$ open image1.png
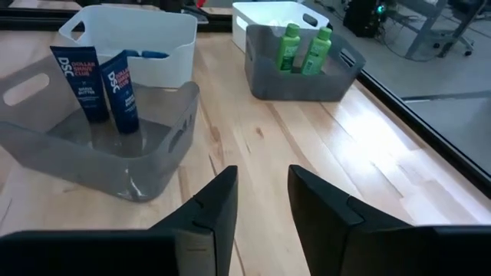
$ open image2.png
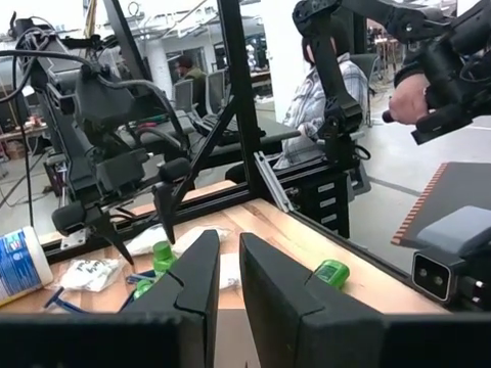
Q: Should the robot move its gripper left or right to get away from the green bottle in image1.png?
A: left
